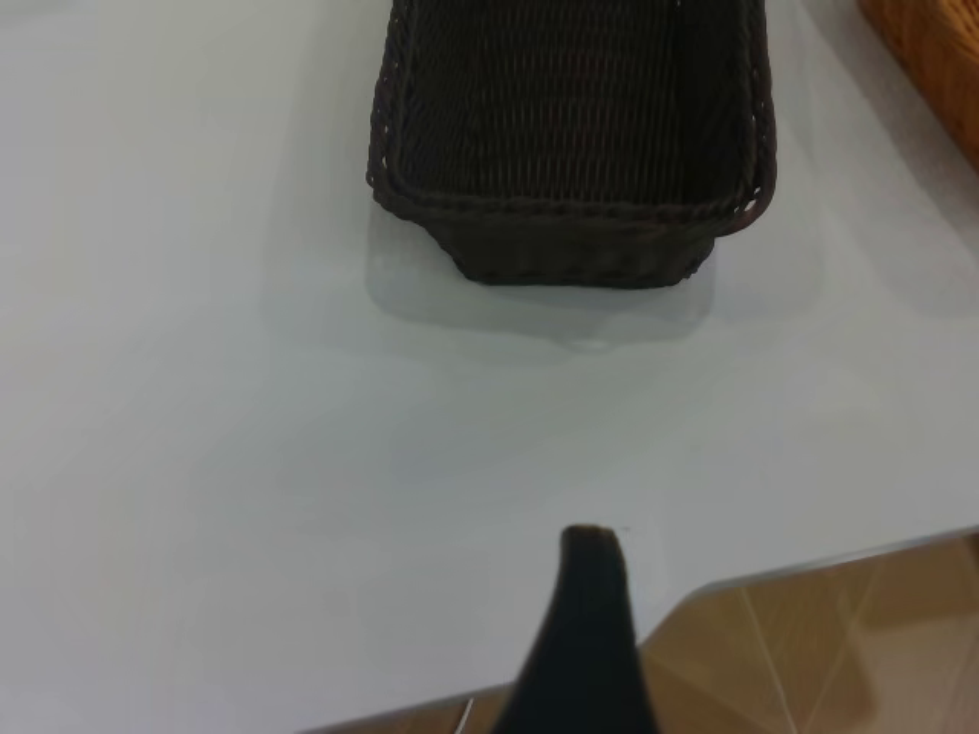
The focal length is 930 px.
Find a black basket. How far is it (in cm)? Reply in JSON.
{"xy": [574, 139], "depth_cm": 59.4}
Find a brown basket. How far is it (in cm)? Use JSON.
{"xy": [933, 61], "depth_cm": 57.3}
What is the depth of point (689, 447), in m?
0.51
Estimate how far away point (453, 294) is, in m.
0.55
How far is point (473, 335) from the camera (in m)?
0.54
